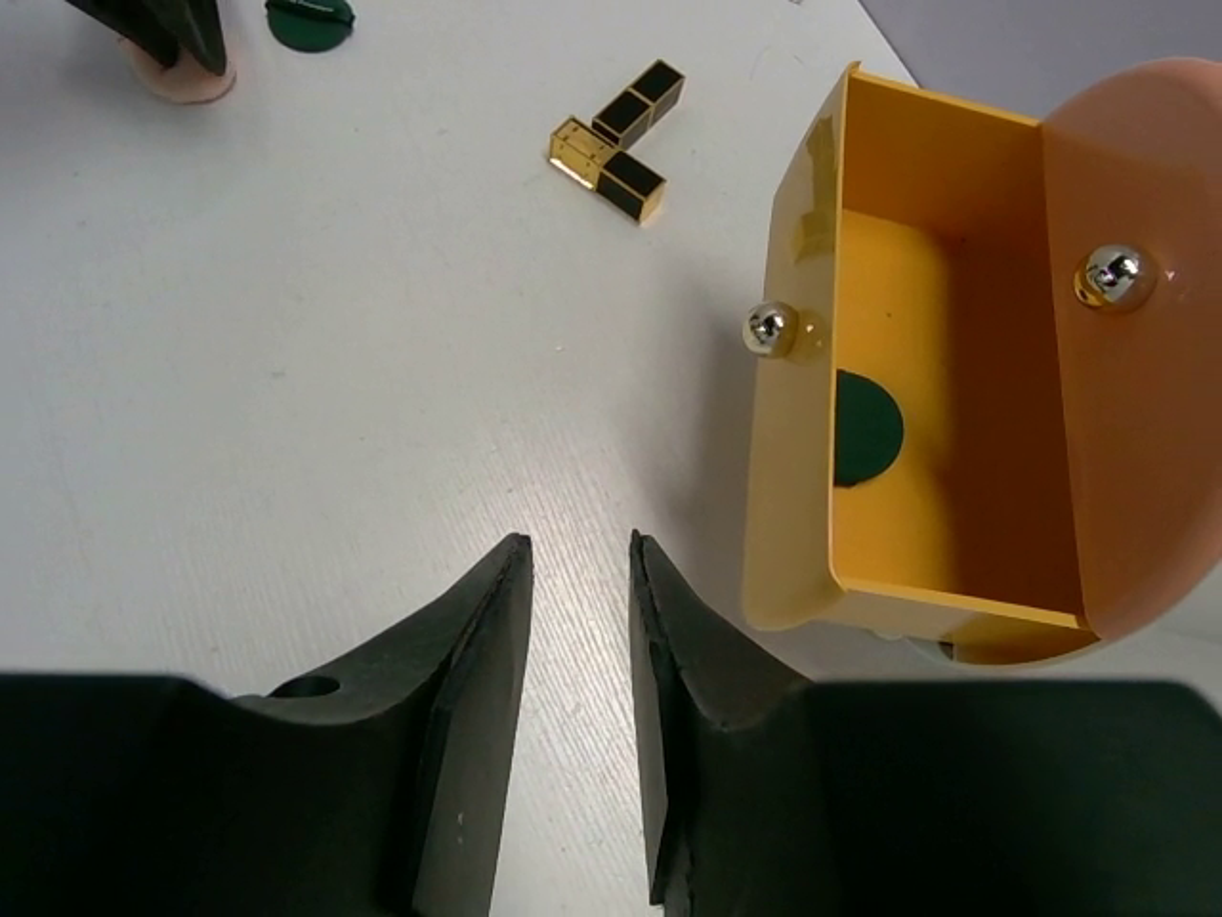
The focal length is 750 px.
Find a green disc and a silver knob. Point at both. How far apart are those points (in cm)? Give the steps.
Green disc: pixel (867, 411), depth ≈ 32.4 cm
Silver knob: pixel (1117, 276), depth ≈ 23.4 cm
Difference in the image plane ≈ 6.1 cm
Depth difference = 32.4 − 23.4 = 9.0 cm
Straight-line distance = √(difference in the image plane² + depth difference²) = √(6.1² + 9.0²) = 10.9 cm
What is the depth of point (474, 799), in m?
0.091
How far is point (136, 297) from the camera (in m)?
0.401
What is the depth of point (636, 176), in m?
0.458
